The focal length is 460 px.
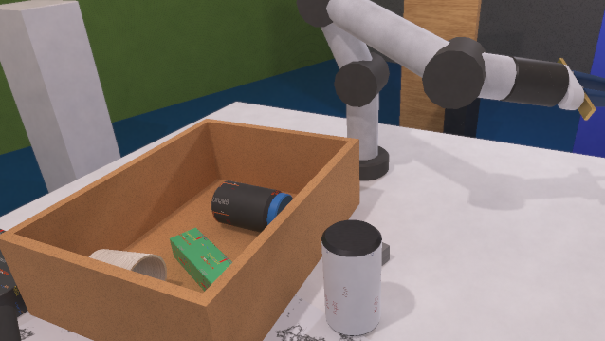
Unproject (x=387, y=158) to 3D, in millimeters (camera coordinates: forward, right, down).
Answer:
(868, 161, -23)

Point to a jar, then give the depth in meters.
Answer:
[247, 205], 0.692 meters

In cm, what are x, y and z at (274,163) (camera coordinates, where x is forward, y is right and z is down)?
(81.8, -4.9, -1.1)

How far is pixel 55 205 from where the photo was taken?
1.988 feet

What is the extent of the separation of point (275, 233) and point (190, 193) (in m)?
0.354

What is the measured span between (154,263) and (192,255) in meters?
0.050

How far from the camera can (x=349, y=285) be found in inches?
19.38

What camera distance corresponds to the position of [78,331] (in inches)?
22.16

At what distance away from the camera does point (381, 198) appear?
0.803 metres

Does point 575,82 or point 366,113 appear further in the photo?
point 366,113

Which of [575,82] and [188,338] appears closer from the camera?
[188,338]

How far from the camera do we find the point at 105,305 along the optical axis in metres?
0.503

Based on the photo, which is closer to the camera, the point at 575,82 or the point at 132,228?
the point at 575,82

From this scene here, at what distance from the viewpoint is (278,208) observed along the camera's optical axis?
678 mm

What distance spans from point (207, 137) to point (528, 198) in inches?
22.55

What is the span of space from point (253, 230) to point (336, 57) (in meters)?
0.328

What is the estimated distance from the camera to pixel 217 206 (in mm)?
715

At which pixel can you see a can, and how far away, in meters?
(352, 276), 0.486 meters

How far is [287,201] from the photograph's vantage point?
703mm
